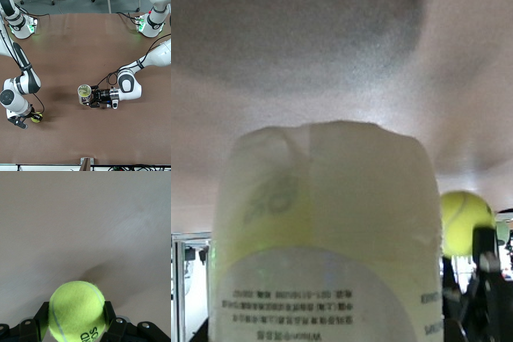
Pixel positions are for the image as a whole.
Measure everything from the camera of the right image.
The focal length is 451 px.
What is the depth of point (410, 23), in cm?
12.6
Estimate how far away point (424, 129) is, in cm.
24.9
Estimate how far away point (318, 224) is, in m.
0.11
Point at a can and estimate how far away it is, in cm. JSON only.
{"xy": [326, 303], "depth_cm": 10.9}
